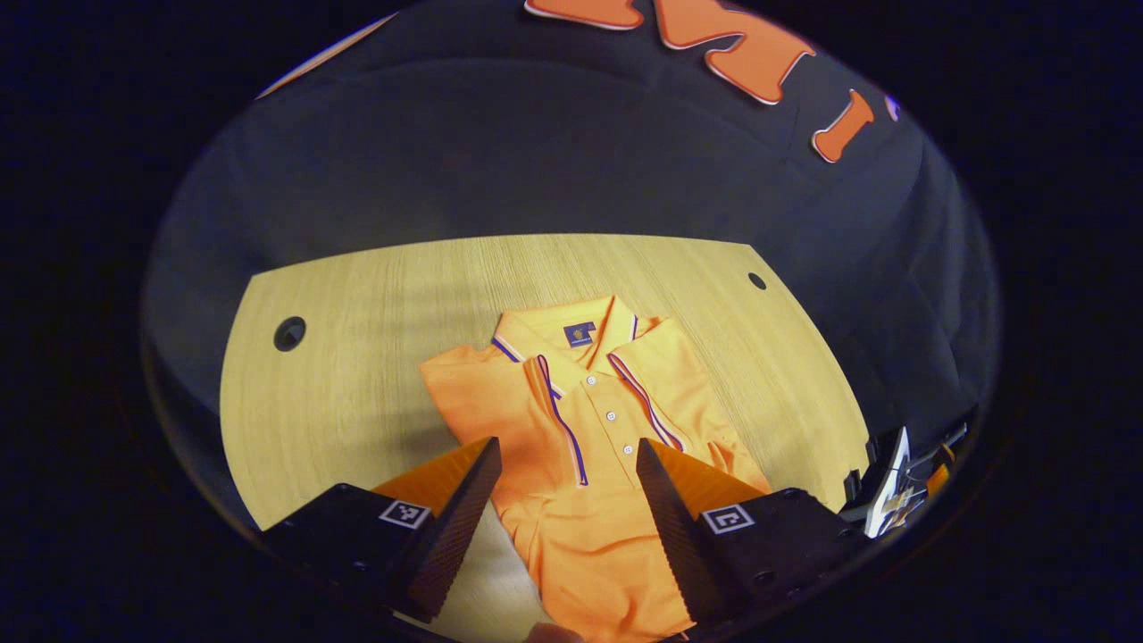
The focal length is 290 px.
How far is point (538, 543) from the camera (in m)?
0.172
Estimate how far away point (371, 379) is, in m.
0.235
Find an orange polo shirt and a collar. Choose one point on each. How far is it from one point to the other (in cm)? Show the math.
Orange polo shirt: at (585, 382), depth ≈ 28.9 cm
Collar: at (525, 324), depth ≈ 30.9 cm
Difference in the image plane ≈ 9.4 cm
Depth difference = 30.9 - 28.9 = 2.0 cm
Total distance = sqrt(difference in the image plane^2 + depth difference^2) = sqrt(9.4^2 + 2.0^2) = 9.6 cm
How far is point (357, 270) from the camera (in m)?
0.309
